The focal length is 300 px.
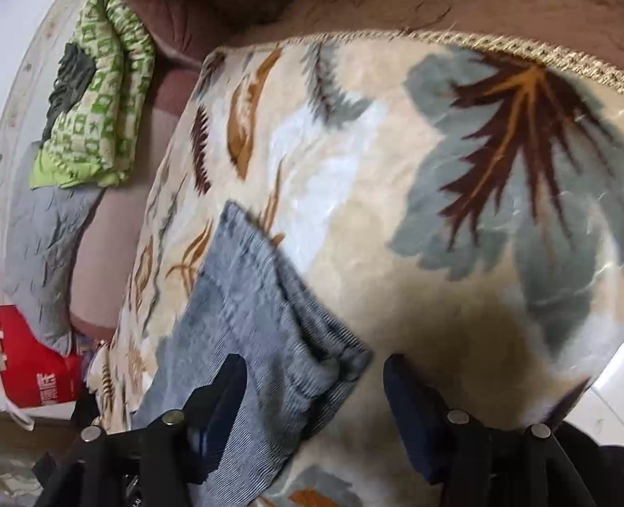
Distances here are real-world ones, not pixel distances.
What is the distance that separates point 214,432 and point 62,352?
3.260 feet

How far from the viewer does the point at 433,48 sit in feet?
0.437

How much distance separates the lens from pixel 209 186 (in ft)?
1.056

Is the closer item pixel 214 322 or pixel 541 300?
pixel 541 300

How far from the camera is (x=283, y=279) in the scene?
177 mm

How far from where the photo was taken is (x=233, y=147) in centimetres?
29.3

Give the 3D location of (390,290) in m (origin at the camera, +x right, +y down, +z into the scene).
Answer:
(0.035, 0.016, 0.129)

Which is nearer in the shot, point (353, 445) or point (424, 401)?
point (424, 401)

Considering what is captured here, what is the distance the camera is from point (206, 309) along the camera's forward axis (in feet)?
0.746

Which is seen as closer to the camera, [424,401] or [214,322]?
[424,401]

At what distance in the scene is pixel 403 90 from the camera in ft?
0.476

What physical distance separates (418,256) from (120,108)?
632 mm

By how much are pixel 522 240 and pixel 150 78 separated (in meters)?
0.688

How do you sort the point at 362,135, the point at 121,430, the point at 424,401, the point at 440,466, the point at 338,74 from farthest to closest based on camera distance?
1. the point at 121,430
2. the point at 338,74
3. the point at 362,135
4. the point at 424,401
5. the point at 440,466

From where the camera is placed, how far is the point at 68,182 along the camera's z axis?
48.3cm

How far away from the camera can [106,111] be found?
1.406 feet

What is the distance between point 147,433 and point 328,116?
0.199m

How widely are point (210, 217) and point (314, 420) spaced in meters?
0.225

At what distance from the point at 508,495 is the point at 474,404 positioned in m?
0.048

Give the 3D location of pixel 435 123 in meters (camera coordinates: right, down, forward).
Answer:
(0.060, -0.066, 0.128)

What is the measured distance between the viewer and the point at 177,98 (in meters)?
0.543

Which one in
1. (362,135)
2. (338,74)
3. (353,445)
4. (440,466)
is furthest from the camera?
(338,74)

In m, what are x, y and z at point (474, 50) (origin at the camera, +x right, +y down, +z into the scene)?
(0.087, -0.113, 0.115)
